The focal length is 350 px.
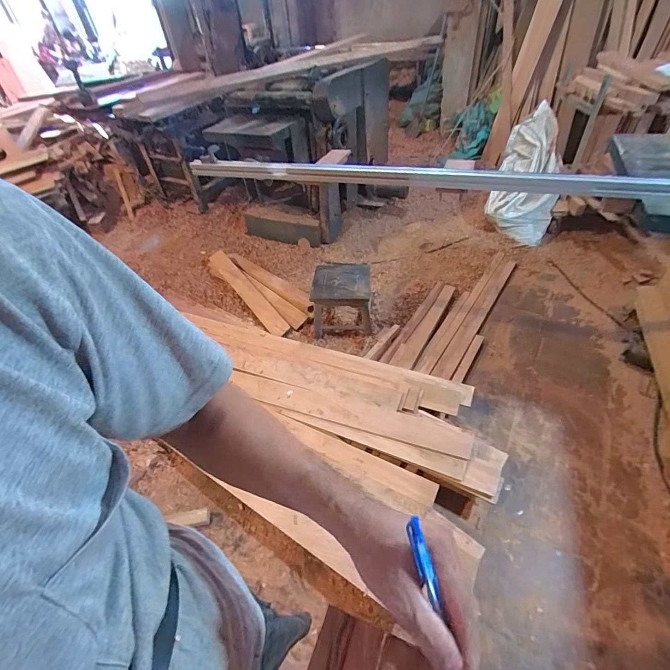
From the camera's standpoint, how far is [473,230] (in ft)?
8.157

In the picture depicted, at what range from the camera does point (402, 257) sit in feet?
7.677

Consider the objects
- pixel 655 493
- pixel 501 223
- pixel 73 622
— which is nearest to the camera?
pixel 73 622

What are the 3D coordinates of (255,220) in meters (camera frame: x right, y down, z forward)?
(-0.580, -0.844, 2.585)

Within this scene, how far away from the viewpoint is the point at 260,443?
1.178 ft

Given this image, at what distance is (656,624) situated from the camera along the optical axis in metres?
0.957

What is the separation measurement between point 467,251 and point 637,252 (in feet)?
3.083

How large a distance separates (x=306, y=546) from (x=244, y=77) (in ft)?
5.878

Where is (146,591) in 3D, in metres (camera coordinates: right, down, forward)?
(-0.148, 0.201, 0.276)

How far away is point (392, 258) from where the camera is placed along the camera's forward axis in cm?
234.3

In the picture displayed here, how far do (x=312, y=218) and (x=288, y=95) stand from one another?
26.72 inches

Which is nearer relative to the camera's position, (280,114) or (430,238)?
(280,114)

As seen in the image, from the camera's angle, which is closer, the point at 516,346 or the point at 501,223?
the point at 516,346

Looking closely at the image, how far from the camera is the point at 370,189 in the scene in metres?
2.469

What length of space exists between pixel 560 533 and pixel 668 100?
7.025ft

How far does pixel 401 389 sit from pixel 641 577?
0.891 meters

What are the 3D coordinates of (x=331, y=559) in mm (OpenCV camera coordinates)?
(-10, 678, 1065)

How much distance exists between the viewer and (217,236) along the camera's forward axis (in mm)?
2609

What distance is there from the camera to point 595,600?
1007mm

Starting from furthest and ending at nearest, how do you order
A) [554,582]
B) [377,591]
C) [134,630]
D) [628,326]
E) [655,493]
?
[628,326], [655,493], [554,582], [377,591], [134,630]

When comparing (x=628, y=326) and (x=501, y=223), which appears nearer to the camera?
(x=628, y=326)

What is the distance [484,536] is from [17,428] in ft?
4.275

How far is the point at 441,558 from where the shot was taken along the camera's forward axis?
11.26 inches
